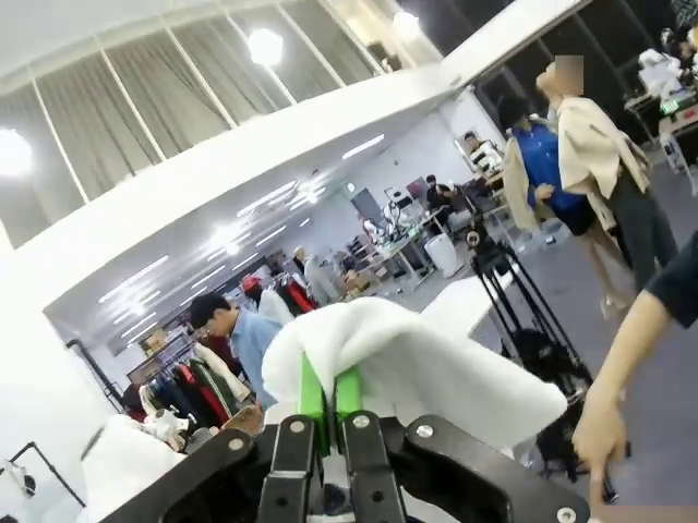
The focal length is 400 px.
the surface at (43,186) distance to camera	2.952 m
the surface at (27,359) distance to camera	2.405 m
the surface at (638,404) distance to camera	1.597 m
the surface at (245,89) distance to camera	4.116 m
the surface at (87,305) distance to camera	3.524 m
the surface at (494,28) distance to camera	4.888 m
